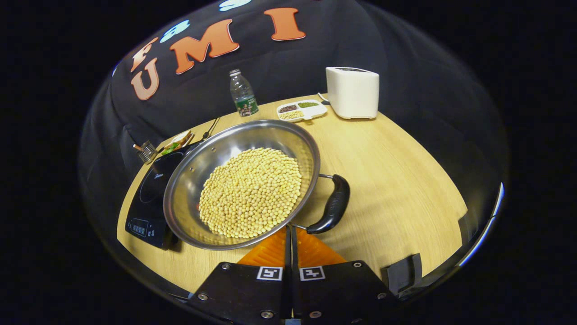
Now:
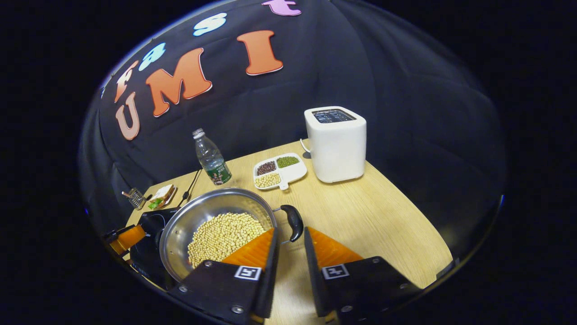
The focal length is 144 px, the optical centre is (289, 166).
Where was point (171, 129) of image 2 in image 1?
[193, 84]
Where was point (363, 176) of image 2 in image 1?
[376, 119]
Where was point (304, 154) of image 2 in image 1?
[323, 102]
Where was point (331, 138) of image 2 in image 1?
[349, 82]
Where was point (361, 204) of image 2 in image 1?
[376, 136]
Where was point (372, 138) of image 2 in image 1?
[383, 104]
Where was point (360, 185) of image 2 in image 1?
[375, 124]
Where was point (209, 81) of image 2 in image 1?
[236, 43]
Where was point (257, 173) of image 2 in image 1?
[280, 111]
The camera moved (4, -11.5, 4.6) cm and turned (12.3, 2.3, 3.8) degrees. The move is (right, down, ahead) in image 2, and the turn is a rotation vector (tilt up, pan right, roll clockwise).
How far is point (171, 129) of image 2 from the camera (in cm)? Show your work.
Match in image 1: (193, 84)
Lens distortion: too large to triangulate
Estimated depth ≈ 47.1 cm
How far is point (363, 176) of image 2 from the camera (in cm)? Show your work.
Match in image 1: (376, 119)
Lens distortion: too large to triangulate
Estimated depth ≈ 32.2 cm
